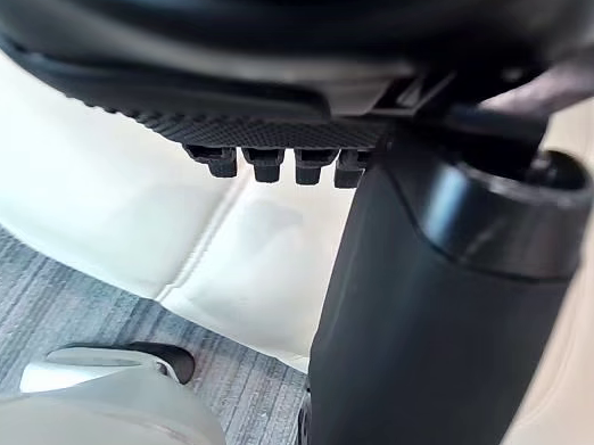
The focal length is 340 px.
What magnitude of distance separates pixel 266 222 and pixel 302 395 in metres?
0.502

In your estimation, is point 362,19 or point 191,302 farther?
point 191,302

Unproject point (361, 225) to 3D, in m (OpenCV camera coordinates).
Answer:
(0.012, 0.001, 0.063)

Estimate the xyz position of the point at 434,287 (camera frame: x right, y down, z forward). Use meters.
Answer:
(0.020, 0.010, 0.050)

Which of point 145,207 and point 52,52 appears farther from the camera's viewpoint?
point 145,207

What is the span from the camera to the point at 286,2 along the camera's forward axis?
0.041m

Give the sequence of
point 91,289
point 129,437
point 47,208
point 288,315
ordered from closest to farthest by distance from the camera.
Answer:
point 129,437, point 47,208, point 288,315, point 91,289

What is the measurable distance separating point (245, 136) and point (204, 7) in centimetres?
3.2

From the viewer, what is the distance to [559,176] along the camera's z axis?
5.3cm

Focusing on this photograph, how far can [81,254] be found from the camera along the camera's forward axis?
0.224 meters

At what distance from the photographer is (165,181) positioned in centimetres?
20.7

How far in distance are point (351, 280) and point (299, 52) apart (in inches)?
1.55

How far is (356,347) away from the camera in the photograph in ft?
0.200

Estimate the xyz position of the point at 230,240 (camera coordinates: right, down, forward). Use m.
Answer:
(-0.045, 0.012, 0.229)

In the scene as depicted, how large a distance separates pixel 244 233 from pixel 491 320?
18.9 cm

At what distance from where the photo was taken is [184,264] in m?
0.236

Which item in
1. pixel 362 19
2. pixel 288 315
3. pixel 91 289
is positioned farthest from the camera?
pixel 91 289

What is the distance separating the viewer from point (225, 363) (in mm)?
576

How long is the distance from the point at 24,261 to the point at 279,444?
20.08 inches

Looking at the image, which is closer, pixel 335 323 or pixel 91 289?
pixel 335 323

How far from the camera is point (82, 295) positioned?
0.530 meters

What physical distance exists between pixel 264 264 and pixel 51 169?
0.140 m

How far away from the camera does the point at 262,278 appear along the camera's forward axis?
0.246 metres
